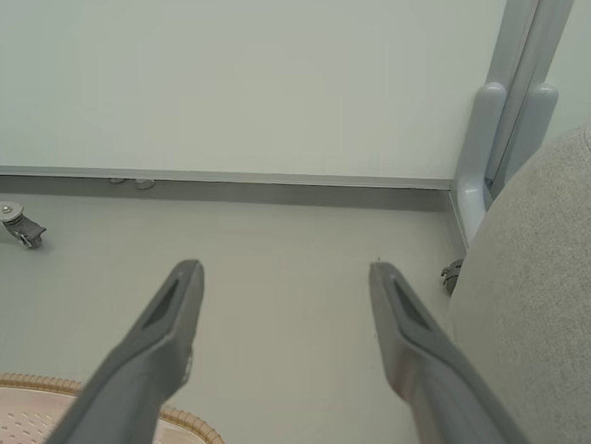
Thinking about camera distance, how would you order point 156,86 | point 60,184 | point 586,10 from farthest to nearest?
point 60,184, point 156,86, point 586,10

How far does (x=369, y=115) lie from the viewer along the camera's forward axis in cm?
62.8

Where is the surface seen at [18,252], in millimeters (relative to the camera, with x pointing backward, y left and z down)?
(-689, 483, 53)

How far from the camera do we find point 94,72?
0.621 m

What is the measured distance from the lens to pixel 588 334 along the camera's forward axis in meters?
0.213

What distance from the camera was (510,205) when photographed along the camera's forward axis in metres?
0.334

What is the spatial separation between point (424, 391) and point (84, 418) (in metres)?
0.058

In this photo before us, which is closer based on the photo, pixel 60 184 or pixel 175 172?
pixel 175 172

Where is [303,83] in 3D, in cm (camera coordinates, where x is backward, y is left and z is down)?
(-60.6, -1.0, -19.8)

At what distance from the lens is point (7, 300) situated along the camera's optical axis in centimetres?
60.9

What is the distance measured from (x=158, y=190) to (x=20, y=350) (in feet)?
1.234

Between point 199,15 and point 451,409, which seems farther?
point 199,15

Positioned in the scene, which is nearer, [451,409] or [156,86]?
[451,409]

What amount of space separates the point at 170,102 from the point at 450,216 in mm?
498

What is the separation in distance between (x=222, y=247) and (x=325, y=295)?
7.61 inches

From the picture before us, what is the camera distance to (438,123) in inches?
24.68

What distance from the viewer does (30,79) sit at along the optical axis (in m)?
0.638

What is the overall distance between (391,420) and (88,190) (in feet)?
2.295

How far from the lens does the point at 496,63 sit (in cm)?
56.6

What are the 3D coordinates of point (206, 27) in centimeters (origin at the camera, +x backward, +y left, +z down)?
(-56.9, 12.2, -26.4)

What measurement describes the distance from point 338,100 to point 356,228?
21.3 centimetres

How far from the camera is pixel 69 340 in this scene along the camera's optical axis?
0.551 meters

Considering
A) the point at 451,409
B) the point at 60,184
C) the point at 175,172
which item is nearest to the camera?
the point at 451,409
